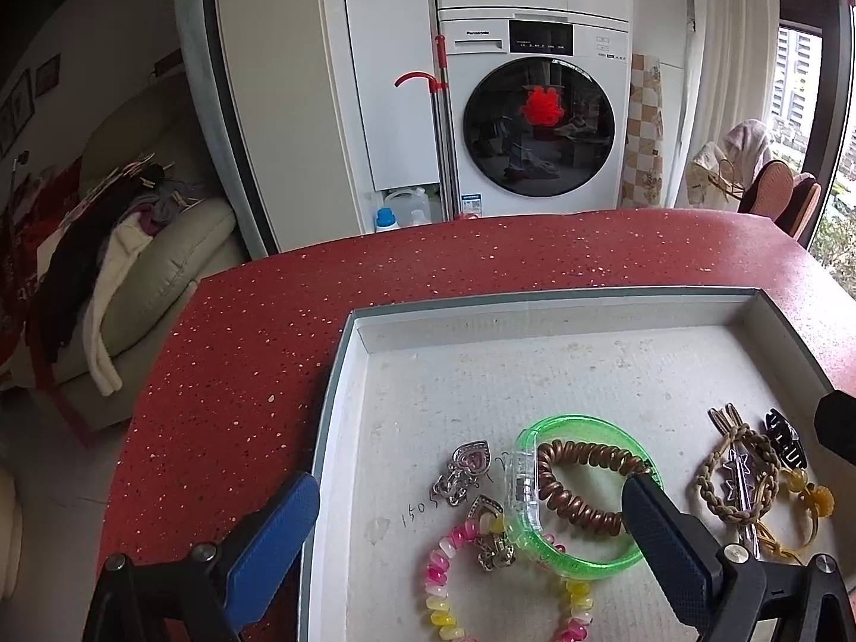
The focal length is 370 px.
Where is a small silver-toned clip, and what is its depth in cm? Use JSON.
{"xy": [467, 466], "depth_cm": 16.3}
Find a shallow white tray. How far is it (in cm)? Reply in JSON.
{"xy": [428, 377], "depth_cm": 20.9}
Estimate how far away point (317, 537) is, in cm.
12.4
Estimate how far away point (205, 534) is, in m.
0.149
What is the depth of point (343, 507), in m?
0.153
